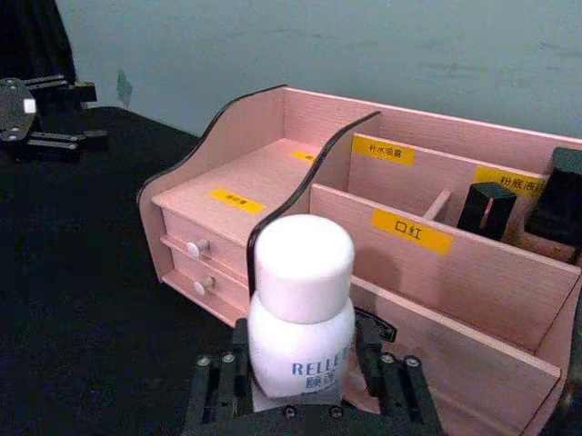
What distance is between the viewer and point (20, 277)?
32.2cm

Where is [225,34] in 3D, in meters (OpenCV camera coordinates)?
(-0.090, -0.260, 0.502)

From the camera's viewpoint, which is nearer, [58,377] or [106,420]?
[106,420]

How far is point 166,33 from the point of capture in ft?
1.91

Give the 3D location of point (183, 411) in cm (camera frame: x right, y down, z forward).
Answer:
(-6.6, 12.1, 22.2)

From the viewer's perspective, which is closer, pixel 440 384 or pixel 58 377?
pixel 440 384

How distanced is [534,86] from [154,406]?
0.38m

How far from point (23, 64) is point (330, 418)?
988 mm

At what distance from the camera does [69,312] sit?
288 mm

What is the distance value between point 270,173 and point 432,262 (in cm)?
15.6

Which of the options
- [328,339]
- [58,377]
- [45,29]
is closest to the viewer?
[328,339]

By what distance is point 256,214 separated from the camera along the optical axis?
0.851 feet

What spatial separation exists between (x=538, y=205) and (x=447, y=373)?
10.2 cm

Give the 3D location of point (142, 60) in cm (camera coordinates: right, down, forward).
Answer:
(-27.2, -29.4, 66.1)

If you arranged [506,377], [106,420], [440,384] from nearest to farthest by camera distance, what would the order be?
1. [506,377]
2. [440,384]
3. [106,420]

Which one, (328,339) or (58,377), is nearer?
(328,339)

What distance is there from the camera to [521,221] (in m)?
0.21

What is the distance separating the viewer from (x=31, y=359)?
25.1cm

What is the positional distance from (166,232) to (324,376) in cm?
20.9

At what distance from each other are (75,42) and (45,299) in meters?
0.74

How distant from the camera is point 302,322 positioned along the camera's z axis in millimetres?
120

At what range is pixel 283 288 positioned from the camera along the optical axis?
0.11m

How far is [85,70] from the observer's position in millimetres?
827
